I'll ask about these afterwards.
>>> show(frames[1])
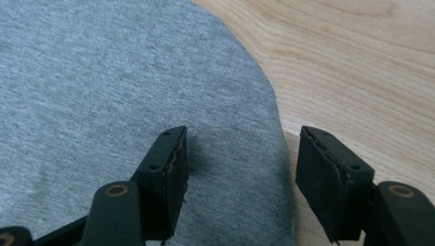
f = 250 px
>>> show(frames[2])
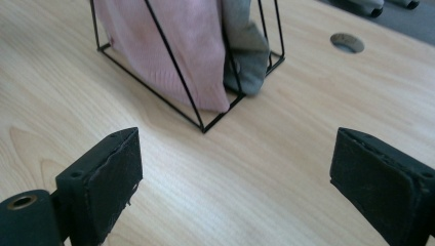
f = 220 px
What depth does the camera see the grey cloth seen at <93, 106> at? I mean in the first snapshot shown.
About 0.115 m.
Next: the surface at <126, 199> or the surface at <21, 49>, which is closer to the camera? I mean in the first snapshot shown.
The surface at <126, 199>.
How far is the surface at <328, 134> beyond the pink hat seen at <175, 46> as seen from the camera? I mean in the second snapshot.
About 0.041 m.
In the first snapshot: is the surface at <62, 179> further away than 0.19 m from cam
No.
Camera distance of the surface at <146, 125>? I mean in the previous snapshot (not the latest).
About 0.112 m.
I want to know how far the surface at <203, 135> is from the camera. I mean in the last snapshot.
About 0.226 m.
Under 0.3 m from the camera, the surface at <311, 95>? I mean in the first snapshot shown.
Yes.
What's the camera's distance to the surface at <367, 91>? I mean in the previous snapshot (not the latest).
About 0.115 m.
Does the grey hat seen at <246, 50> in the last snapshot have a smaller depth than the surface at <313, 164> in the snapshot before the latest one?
No.
